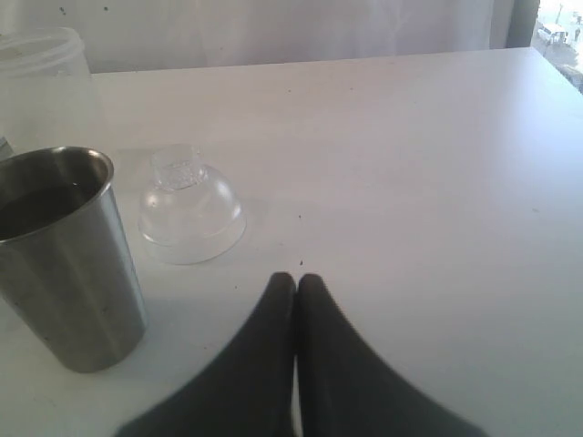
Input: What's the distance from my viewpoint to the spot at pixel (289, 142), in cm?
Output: 52.7
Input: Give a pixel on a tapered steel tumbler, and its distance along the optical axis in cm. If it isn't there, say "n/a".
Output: (68, 264), 23.4 centimeters
